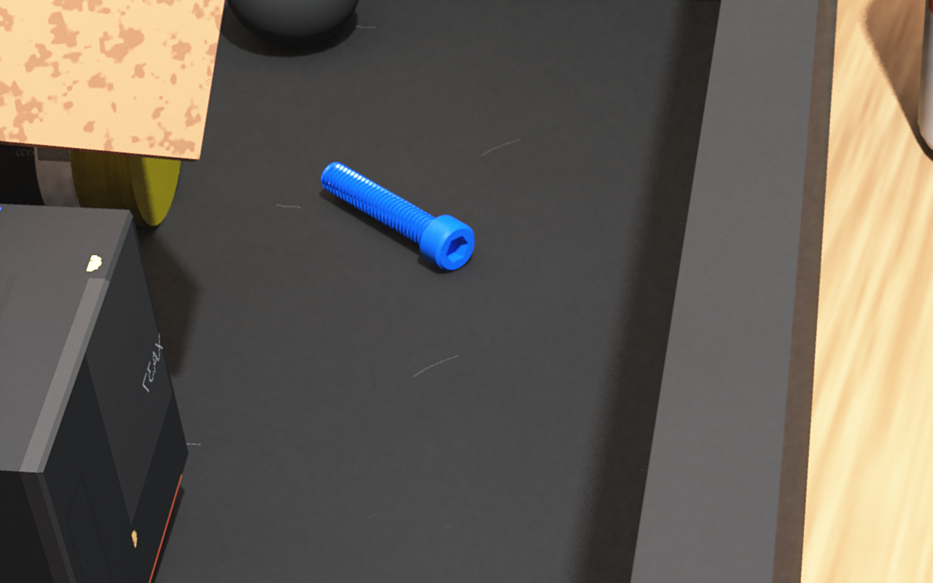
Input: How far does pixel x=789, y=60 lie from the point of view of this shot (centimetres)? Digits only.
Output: 31.3
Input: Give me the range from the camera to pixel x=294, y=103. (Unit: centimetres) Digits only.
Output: 66.5
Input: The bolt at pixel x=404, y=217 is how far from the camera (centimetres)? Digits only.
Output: 59.4
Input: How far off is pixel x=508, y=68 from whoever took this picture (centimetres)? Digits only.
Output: 67.8
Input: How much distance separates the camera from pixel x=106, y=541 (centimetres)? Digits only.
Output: 44.9
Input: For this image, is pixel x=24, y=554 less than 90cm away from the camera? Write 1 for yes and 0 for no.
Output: 1
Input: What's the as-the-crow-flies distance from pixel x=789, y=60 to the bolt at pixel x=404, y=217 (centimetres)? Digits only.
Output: 28.8
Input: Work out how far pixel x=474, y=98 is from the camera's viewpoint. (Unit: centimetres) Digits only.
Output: 66.4
